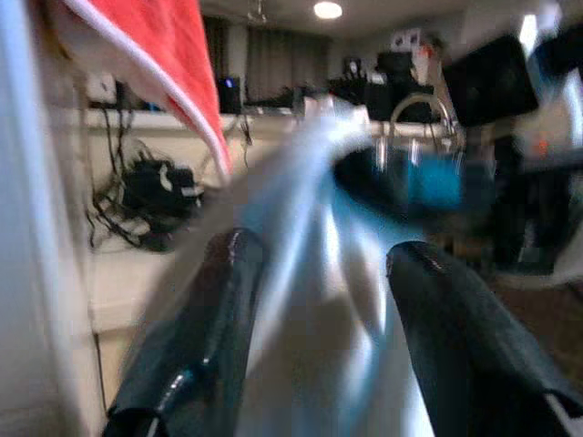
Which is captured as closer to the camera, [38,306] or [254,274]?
[254,274]

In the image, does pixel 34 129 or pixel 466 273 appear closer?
pixel 466 273

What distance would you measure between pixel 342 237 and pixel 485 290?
0.05 m

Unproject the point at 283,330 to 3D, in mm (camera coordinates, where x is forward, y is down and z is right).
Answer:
(102, 31, -3)

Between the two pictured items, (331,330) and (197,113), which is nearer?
(331,330)

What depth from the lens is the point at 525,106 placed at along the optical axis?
16.5 cm

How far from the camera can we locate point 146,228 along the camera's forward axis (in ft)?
2.39

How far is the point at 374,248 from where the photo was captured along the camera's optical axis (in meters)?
0.11

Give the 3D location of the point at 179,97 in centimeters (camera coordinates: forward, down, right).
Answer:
(33.9, -11.0, -10.5)

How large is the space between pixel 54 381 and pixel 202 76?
29.7cm

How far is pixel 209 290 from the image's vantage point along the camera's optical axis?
69mm

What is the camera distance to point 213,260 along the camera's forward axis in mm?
79

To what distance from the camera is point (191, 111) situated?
0.35 m

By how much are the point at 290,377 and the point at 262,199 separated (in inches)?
2.00

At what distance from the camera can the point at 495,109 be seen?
17.1cm

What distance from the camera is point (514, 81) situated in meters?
0.17

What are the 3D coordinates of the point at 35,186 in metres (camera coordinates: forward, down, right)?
(0.193, -0.016, -0.136)

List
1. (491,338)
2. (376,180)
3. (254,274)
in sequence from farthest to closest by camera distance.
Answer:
1. (376,180)
2. (254,274)
3. (491,338)

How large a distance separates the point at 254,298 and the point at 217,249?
0.046 ft

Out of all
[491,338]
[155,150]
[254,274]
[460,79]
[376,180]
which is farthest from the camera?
[155,150]

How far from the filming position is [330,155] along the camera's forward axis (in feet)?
0.40

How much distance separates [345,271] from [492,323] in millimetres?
49

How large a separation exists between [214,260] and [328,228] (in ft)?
0.14
